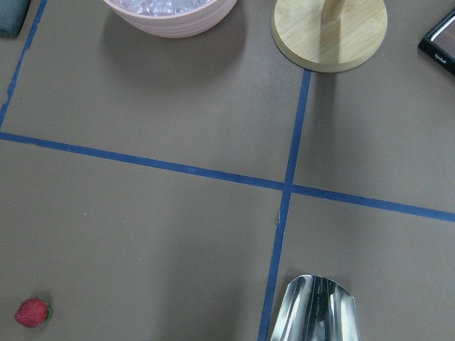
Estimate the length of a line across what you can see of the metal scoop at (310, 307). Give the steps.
Physical span ~ 8.0 cm
Endpoints: (280, 307), (355, 307)
Span in the image = 355 - 280 = 75 px
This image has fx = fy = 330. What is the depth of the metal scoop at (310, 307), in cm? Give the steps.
Depth = focal length * physical span / span in the image = 330 * 8.0 / 75 = 35.2 cm
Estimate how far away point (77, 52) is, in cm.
46.7
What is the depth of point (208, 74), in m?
0.442
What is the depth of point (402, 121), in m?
0.407
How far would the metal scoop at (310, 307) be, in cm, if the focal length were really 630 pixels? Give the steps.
Depth = focal length * physical span / span in the image = 630 * 8.0 / 75 = 67.2 cm
